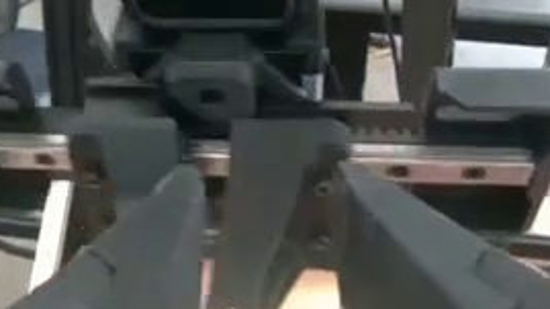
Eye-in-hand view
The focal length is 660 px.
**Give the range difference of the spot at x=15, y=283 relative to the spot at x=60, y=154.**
177.3 cm.

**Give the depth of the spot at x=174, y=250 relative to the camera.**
7.4 cm.

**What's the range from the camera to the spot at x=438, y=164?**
18.0 cm.

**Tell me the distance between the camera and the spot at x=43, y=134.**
19.0 cm.

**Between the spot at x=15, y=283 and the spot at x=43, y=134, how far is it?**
194.4 cm.

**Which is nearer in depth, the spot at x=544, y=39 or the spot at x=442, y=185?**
The spot at x=442, y=185.

